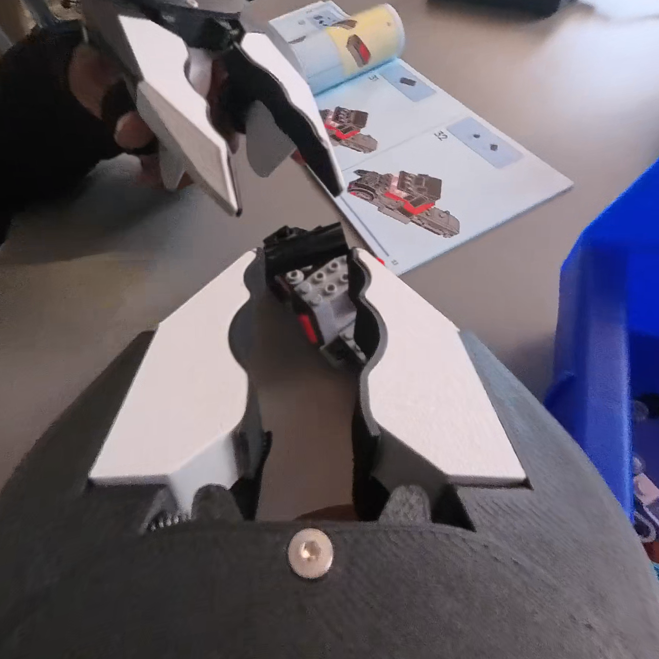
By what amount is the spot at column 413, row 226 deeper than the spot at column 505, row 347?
39 mm.
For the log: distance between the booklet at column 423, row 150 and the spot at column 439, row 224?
69 mm.
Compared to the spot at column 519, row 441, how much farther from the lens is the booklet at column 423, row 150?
185 mm.
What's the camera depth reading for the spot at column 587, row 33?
295 mm.
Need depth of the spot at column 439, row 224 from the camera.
229 mm.
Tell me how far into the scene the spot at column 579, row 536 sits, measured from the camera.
63 mm.
